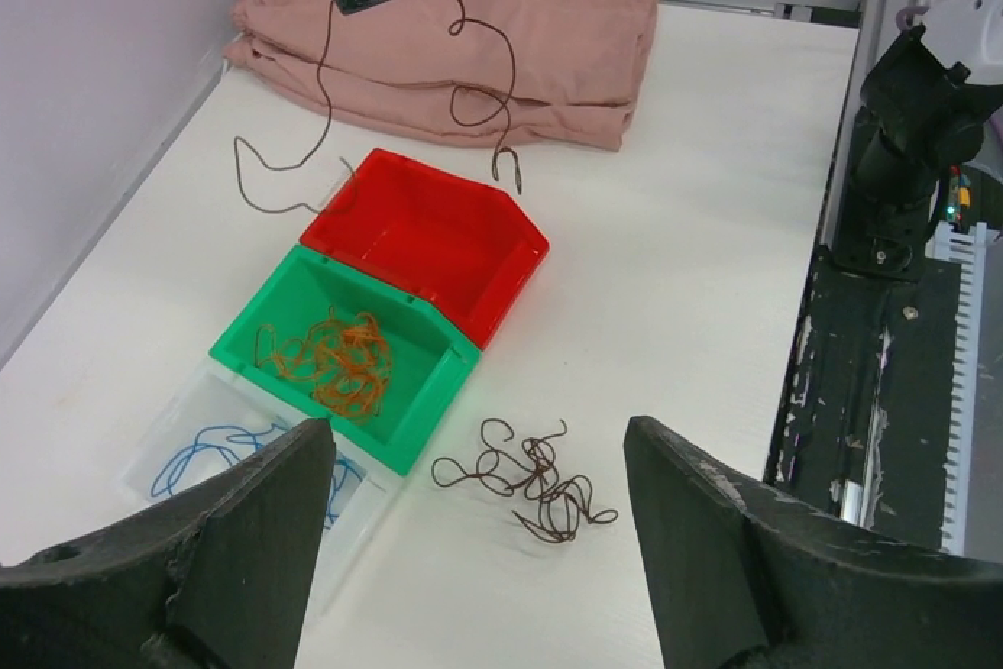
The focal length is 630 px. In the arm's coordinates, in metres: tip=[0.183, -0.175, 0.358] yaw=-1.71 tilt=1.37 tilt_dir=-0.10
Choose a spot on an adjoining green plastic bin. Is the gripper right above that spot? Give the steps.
Adjoining green plastic bin: at (311, 285)
Spot straight below the gripper: (567, 594)
Gap right in the picture ≈ -0.207 m
Gap up in the picture ≈ 0.258 m
Picture right, in the arm's axes = (cos(yaw), sin(yaw)) = (cos(-1.71), sin(-1.71)) = (-0.139, -0.990)
Picture up, in the arm's axes = (-sin(yaw), cos(yaw)) = (0.990, -0.139)
Move = gap right × picture right + gap up × picture up = -0.207 × (-0.139, -0.990) + 0.258 × (0.990, -0.139) = (0.284, 0.169) m
New position = tip + move = (0.183, -0.175) + (0.284, 0.169) = (0.467, -0.006) m
Distance to move = √(0.284² + 0.169²) = 0.330 m
Lined up (within 0.02 m)? 0.330 ≥ 0.02, so no
